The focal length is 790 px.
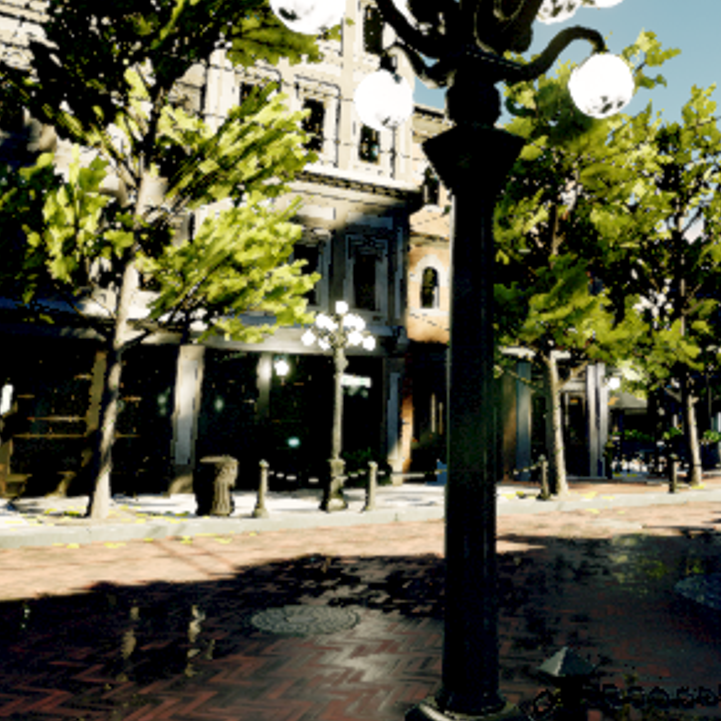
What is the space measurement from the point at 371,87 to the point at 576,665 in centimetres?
230

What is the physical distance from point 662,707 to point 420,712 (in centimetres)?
133

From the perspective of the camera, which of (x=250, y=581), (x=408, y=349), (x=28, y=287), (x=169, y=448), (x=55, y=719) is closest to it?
(x=55, y=719)

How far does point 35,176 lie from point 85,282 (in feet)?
19.6

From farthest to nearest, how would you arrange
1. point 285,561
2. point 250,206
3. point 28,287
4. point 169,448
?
point 169,448
point 250,206
point 28,287
point 285,561

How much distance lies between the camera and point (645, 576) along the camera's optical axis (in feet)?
31.9

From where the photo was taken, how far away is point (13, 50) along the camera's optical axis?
16114mm

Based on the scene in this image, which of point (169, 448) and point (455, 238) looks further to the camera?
point (169, 448)

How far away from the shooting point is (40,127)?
54.0 ft

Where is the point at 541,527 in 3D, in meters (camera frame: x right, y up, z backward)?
(3.12, -2.71, -13.85)

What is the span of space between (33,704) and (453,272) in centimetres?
458

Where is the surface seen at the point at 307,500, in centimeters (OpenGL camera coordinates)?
(-97, -258, -1640)

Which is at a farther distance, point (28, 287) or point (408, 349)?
point (408, 349)

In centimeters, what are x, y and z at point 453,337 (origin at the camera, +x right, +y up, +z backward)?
(30, 9, -253)

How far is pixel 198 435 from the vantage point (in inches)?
692

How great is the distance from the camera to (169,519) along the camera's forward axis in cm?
1303

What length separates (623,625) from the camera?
7.51m

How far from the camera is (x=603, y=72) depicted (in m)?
2.79

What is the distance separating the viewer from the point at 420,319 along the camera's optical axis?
20599 mm

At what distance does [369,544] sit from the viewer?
12.0 meters

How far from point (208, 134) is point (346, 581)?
10.5 m

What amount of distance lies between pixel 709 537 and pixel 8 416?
504 inches

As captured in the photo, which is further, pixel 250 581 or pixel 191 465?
pixel 191 465
